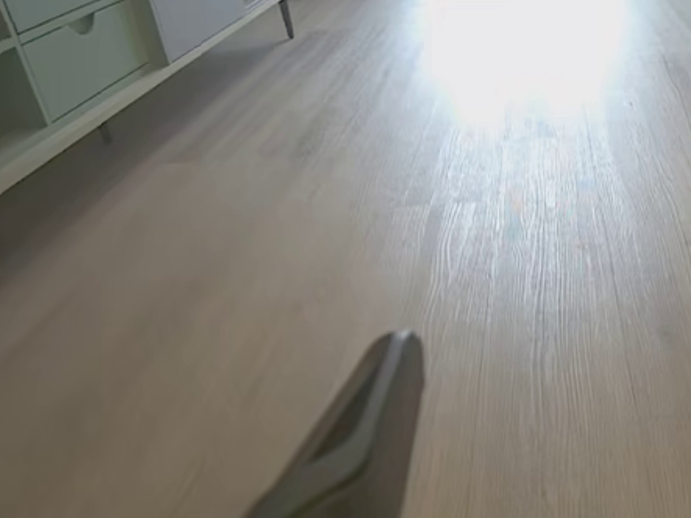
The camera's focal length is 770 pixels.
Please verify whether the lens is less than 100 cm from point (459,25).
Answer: nope
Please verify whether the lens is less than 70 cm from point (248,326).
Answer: nope
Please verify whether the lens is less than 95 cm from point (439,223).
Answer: nope
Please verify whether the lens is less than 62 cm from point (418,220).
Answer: nope
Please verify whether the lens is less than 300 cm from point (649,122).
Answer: yep
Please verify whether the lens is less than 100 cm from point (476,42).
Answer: nope
